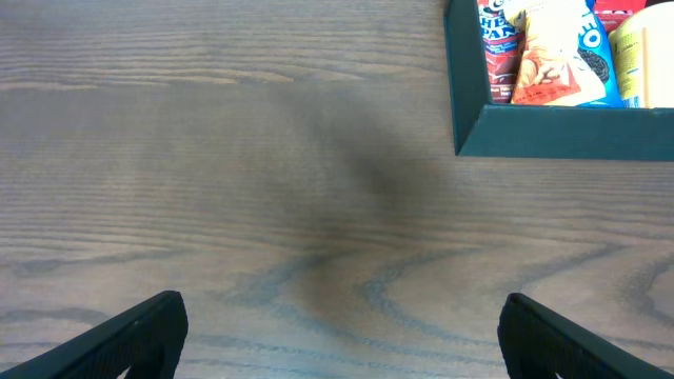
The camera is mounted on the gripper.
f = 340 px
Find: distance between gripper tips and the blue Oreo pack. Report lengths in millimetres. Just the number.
310
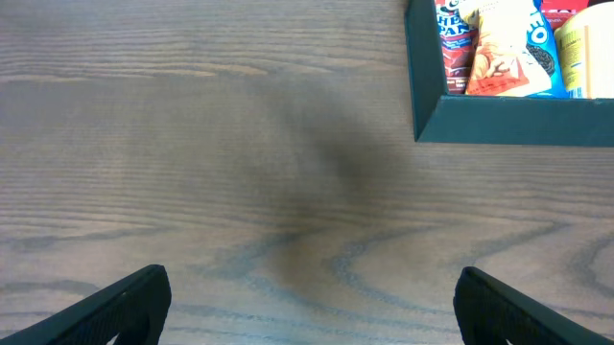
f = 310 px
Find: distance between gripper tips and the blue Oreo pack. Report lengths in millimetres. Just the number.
311
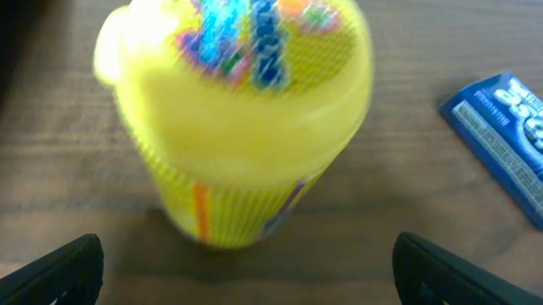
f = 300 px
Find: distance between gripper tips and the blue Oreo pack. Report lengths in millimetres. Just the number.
145
